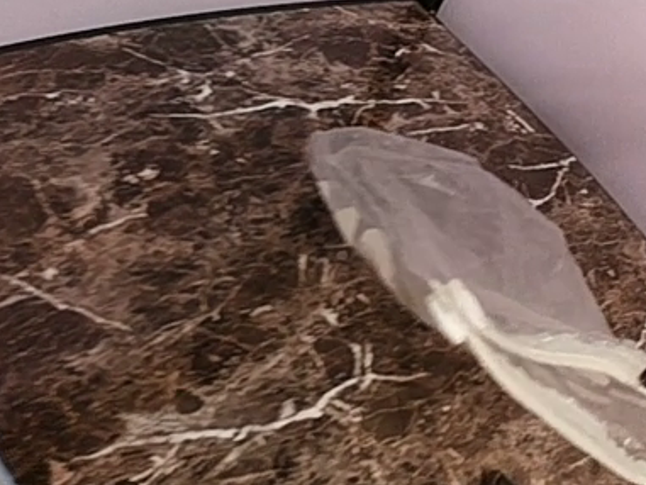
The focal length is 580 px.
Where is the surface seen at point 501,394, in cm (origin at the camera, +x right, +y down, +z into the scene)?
(12.7, 10.9, 39.5)

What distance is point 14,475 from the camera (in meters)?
0.260

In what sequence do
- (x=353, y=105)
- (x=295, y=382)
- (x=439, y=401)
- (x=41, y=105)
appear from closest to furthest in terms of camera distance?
(x=295, y=382), (x=439, y=401), (x=41, y=105), (x=353, y=105)

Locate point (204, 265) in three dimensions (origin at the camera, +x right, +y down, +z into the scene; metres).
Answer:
(-0.078, 0.015, 0.377)

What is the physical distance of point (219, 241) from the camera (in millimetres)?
393

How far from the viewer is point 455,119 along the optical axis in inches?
22.62

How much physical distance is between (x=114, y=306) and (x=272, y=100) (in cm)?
24.2

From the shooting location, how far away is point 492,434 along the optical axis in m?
0.372

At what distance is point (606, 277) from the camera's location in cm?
51.2

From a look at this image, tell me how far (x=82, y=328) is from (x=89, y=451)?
76 mm

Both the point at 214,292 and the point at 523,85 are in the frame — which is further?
the point at 523,85

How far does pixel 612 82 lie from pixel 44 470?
68.8cm

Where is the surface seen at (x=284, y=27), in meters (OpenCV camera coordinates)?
(-0.039, -0.221, 0.572)

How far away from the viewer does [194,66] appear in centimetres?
49.1

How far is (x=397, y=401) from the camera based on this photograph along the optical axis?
0.366 metres

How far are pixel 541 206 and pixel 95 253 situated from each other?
1.326 ft

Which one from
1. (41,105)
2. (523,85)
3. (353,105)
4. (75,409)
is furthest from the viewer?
(523,85)

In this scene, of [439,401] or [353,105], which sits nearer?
[439,401]

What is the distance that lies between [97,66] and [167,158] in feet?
0.386

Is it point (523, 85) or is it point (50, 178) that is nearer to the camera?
point (50, 178)

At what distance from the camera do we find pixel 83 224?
363 mm

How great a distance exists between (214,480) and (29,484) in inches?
3.94

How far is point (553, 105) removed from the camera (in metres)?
0.703
